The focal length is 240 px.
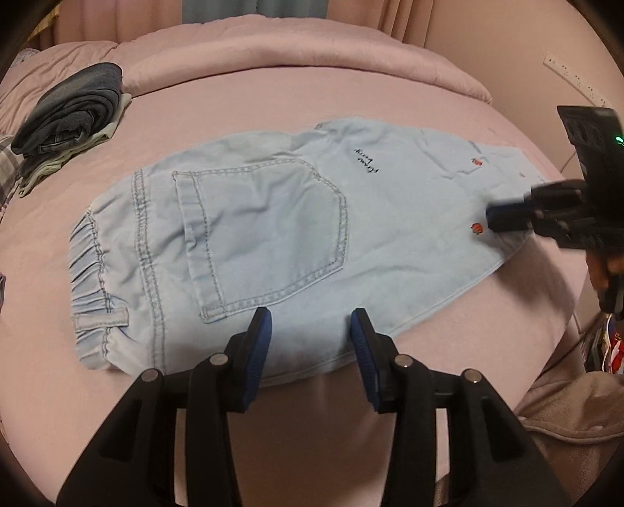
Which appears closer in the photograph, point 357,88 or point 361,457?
point 361,457

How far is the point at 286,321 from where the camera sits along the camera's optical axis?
127 millimetres

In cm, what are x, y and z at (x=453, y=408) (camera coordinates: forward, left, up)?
(6.0, -4.9, -5.3)

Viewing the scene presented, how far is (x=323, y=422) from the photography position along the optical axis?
0.337 ft

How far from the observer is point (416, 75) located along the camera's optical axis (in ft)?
1.646

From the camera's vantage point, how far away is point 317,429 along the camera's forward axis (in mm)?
100

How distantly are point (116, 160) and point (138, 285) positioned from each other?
18.6 cm

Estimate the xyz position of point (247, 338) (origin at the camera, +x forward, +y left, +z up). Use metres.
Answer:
(0.091, 0.026, -0.033)

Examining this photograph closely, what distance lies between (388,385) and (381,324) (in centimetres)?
6.4

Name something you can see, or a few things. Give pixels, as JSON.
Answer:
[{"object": "flat pants", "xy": [273, 234]}]

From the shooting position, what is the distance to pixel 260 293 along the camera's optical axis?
0.132 metres

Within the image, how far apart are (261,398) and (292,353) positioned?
3.0cm

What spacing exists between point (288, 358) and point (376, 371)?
0.183 feet

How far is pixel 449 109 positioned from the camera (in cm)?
36.1

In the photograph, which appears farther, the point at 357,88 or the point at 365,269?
the point at 357,88

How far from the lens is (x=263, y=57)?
1.255 ft

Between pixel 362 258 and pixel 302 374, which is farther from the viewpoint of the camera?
pixel 362 258

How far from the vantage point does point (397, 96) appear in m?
0.338
